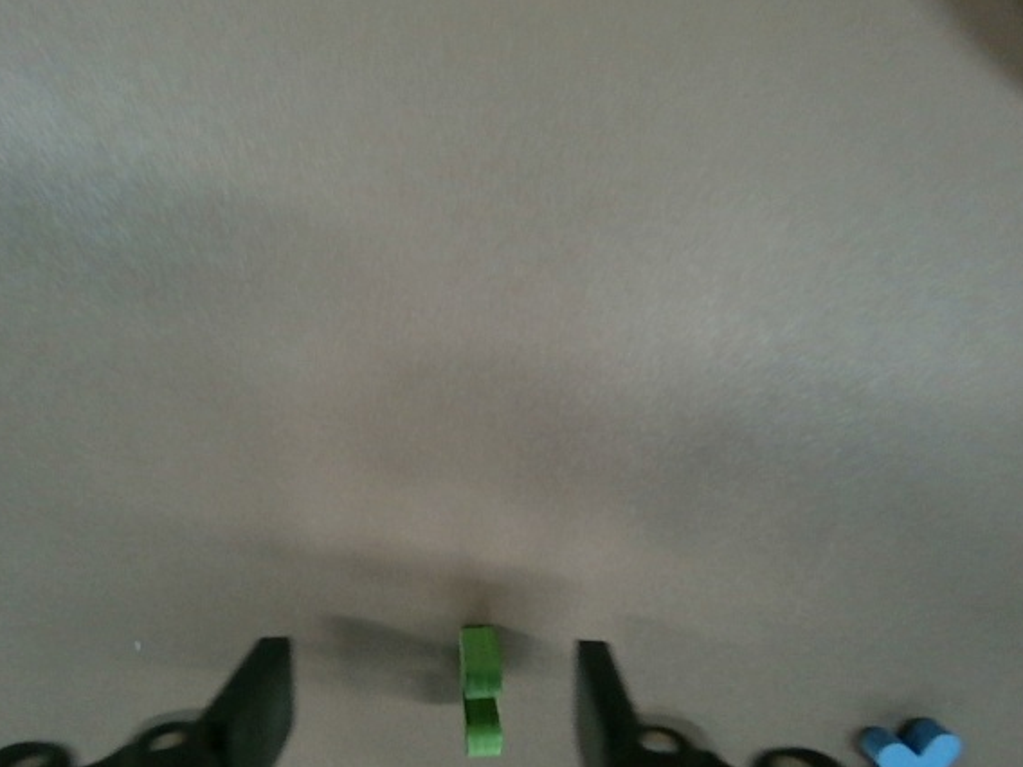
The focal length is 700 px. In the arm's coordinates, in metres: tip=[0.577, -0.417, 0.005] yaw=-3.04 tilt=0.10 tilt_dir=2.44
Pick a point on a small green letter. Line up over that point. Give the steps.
Small green letter: at (479, 688)
Going straight down, the gripper lands at: (431, 673)
Offset right in the picture ≈ 0.011 m
Offset up in the picture ≈ 0.005 m (as if seen from straight overhead; perspective puts the point's pixel below the landing spot)
Picture right, in the arm's axes = (cos(yaw), sin(yaw)) = (cos(-3.04), sin(-3.04)) = (-0.995, -0.101)
Picture up, in the arm's axes = (-sin(yaw), cos(yaw)) = (0.101, -0.995)
Move = offset right · picture right + offset up · picture up = 0.011 · (-0.995, -0.101) + 0.005 · (0.101, -0.995) = (-0.010, -0.006) m
Goal = tip + move = (0.577, -0.417) + (-0.010, -0.006) = (0.567, -0.423) m
Length of the move = √((-0.010)² + (-0.006)²) = 0.012 m
Lined up to begin with (within 0.02 m)? 0.012 < 0.02, so yes
